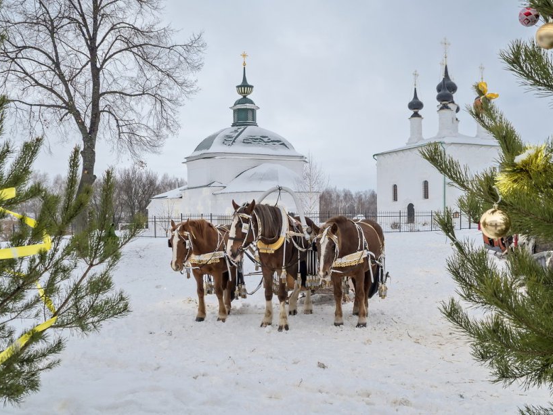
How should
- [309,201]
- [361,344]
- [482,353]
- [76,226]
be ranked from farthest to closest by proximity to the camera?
[309,201]
[76,226]
[361,344]
[482,353]

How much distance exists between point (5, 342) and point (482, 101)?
13.7ft

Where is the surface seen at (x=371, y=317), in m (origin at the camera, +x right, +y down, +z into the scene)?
(1.82, 2.12, 9.46)

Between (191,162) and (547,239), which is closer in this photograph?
(547,239)

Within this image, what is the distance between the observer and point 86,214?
4.68 meters

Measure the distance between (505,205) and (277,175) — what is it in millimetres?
34472

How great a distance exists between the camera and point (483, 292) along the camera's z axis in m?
2.19

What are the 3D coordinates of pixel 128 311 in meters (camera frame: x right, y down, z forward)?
(-1.26, 0.89, 4.28)

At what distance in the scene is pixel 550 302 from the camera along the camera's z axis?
213cm

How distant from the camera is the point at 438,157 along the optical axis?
2.51 m

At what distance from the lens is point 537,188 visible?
2294 millimetres

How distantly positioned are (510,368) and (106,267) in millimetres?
2946

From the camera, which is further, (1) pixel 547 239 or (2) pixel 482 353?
(2) pixel 482 353

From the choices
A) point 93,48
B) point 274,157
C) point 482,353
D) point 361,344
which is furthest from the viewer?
point 274,157

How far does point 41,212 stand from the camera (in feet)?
12.2

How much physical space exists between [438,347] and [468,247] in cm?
538

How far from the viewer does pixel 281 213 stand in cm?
842

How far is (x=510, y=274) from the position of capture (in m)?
2.32

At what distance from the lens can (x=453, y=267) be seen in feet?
8.33

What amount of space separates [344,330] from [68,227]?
5.74m

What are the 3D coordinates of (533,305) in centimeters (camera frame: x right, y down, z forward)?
(112, 43, 214)

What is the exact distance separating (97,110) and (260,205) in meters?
12.2

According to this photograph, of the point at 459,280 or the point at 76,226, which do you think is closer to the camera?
the point at 459,280
